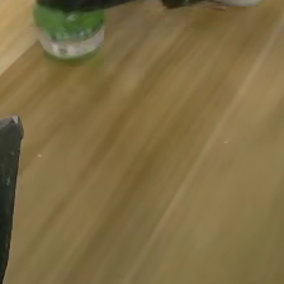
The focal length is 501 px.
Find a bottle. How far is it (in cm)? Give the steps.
Position in the image: (70, 29)
Endpoints: (37, 30), (103, 37)
Span in pixels = sqrt((103 - 37)^2 + (37 - 30)^2) = 66 px
True span: about 4.1 cm
Distance from the camera = focal length * true span / span in pixels = 501 * 4.1 / 66 = 31.1 cm
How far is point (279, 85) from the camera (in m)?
0.324
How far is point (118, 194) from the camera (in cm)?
26.4
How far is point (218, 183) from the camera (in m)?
0.273
